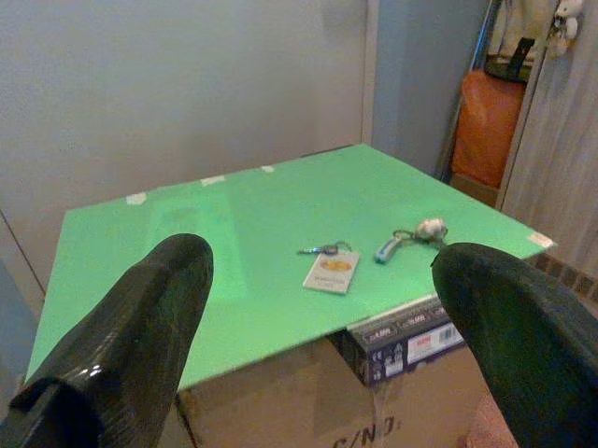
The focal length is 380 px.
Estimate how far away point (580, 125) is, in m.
0.825
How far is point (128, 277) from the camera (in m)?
0.073
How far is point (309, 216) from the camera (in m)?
0.587
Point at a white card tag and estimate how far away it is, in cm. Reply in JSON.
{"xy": [331, 274], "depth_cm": 45.6}
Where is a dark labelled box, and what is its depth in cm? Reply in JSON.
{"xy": [385, 345], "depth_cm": 36.5}
